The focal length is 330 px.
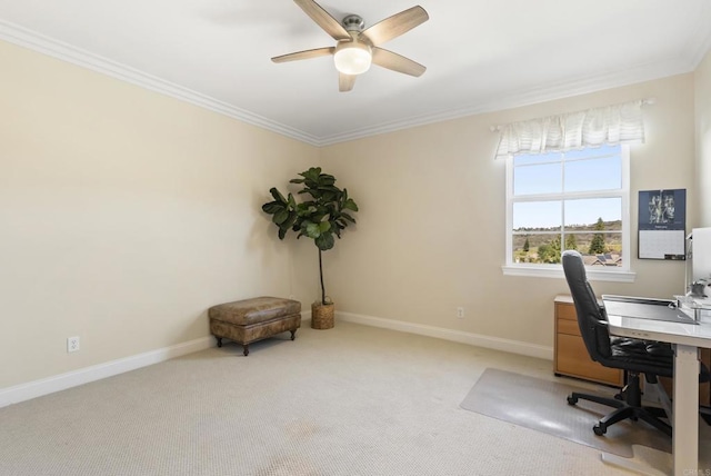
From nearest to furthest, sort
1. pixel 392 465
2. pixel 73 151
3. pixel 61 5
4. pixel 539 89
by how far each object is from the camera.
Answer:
pixel 392 465, pixel 61 5, pixel 73 151, pixel 539 89

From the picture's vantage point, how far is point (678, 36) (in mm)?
2385

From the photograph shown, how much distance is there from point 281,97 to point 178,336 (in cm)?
274

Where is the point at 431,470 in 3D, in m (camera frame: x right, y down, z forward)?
(0.40, 1.22, 1.71)

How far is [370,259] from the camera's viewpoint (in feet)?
15.0

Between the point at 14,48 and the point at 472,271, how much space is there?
14.6 feet

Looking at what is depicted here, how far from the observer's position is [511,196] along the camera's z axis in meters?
3.53

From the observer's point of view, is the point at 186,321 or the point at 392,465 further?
the point at 186,321

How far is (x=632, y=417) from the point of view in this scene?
2096mm

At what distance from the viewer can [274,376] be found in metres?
2.89

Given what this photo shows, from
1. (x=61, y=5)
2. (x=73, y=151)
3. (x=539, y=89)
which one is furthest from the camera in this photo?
(x=539, y=89)

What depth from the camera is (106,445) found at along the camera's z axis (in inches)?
75.3

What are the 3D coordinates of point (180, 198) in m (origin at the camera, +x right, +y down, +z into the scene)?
(-1.82, -0.41, 3.41)

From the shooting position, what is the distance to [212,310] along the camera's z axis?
3.59m

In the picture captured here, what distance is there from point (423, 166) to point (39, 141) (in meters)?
3.64

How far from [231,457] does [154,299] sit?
199 centimetres

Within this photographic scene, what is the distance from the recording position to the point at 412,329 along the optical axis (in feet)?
13.7

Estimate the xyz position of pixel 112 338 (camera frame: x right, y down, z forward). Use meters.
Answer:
(-2.16, 0.89, 2.91)

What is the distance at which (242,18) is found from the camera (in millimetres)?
2258

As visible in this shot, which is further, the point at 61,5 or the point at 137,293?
the point at 137,293

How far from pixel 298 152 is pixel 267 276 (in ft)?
6.00

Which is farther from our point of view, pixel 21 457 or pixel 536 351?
pixel 536 351

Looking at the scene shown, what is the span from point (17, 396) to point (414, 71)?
150 inches
